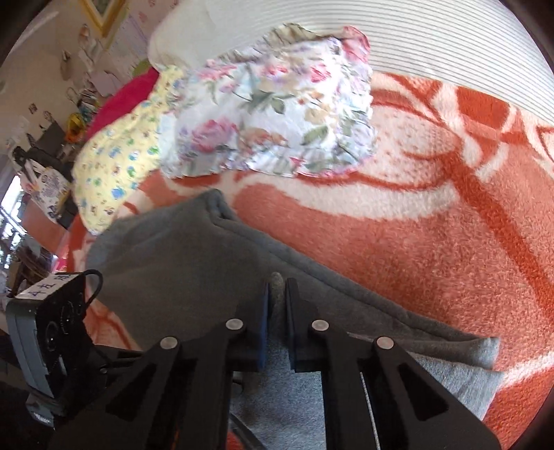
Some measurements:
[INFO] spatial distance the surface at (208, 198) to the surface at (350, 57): 338 mm
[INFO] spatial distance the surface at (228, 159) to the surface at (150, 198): 230 mm
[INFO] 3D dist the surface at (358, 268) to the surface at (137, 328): 297 mm
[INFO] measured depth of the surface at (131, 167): 413 mm
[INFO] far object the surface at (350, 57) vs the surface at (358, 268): the surface at (350, 57)
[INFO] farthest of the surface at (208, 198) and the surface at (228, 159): the surface at (228, 159)
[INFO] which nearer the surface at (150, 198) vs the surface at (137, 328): the surface at (137, 328)
